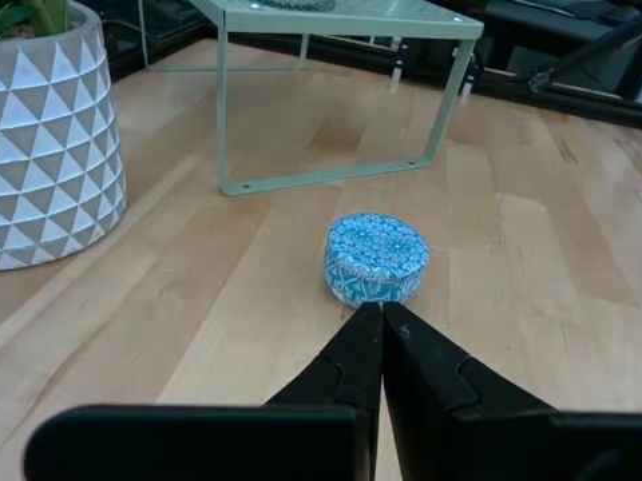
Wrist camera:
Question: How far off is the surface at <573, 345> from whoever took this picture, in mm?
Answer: 265 mm

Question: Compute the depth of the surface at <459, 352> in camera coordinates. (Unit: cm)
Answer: 7.6 cm

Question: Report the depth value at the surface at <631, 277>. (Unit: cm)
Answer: 33.1 cm

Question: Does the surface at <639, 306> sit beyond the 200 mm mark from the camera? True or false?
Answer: True

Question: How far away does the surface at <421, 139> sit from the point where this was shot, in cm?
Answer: 48.9 cm

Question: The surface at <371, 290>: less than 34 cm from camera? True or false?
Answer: True

